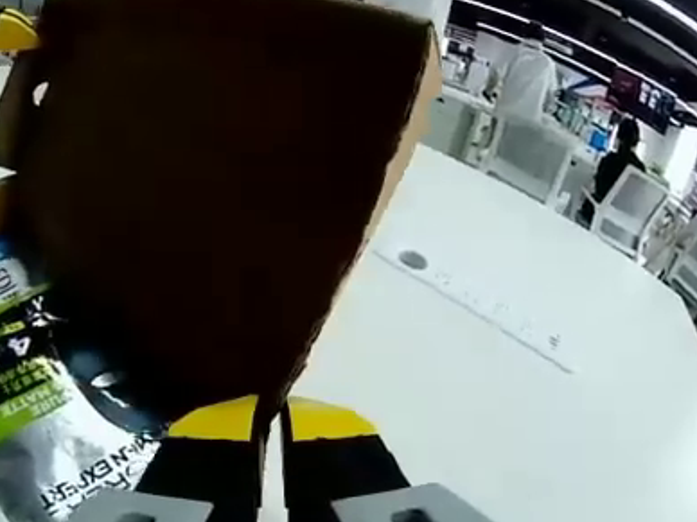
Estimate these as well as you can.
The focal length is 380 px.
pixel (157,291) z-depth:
16.6 cm.
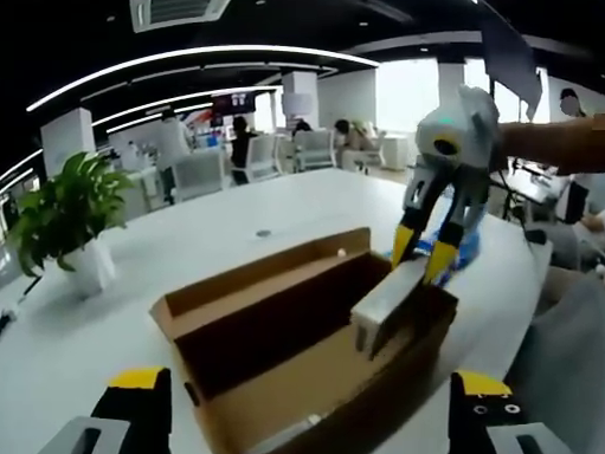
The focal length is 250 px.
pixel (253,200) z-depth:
93.7 cm.
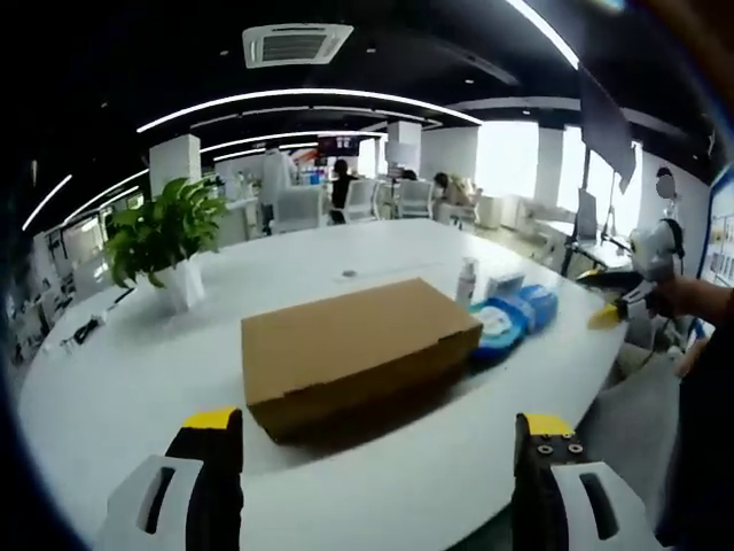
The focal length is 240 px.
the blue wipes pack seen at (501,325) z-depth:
39.8 cm.
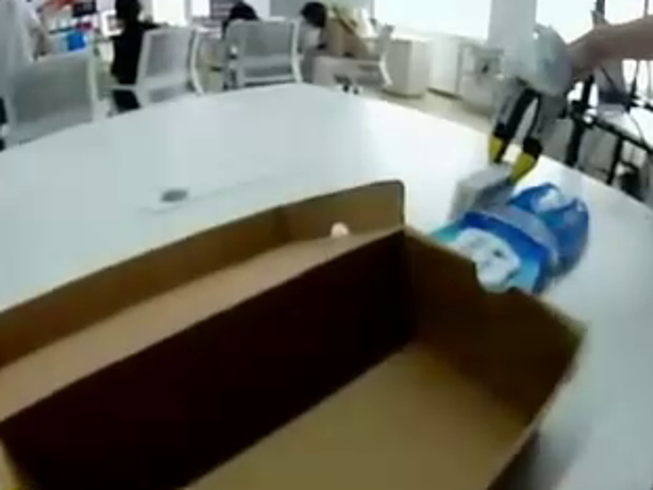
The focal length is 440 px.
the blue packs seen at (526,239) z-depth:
44.6 cm.
